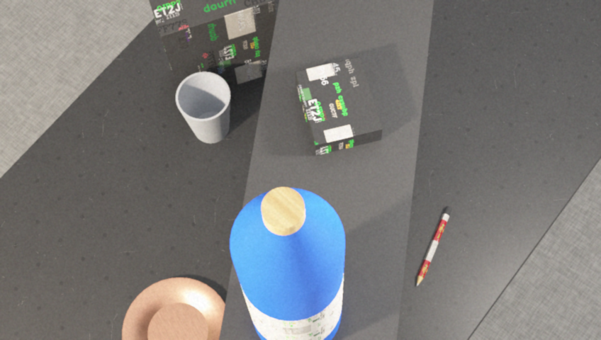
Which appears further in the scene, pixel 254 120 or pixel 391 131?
pixel 254 120

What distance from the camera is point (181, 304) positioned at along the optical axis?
50.89 inches

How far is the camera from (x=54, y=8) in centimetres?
254.2

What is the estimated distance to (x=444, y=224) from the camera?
1322 millimetres

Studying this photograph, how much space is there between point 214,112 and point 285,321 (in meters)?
0.669

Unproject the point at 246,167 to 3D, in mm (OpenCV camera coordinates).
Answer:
(-78, -4, 1370)

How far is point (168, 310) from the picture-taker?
4.233 feet

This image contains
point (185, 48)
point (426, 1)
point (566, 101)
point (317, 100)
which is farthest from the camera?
point (566, 101)

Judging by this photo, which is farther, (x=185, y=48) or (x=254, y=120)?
(x=254, y=120)

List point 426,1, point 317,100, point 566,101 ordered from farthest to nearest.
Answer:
point 566,101, point 426,1, point 317,100

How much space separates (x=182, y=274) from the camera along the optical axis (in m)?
1.313

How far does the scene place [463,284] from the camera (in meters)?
1.297

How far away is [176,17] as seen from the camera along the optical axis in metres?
1.239

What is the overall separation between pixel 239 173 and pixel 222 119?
0.094 meters

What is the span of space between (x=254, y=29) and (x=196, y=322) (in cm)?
40.9

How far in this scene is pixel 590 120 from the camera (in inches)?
54.45

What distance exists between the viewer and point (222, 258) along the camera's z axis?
132.0 cm

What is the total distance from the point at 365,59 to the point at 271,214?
43.2cm

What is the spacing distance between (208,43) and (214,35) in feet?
0.065

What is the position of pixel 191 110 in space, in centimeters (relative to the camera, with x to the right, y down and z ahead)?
(-15.8, -8.6, 136.7)

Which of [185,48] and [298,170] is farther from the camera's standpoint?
[185,48]

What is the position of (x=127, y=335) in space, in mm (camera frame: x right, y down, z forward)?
(-233, 223, 1269)

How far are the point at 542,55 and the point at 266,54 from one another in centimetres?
42.0
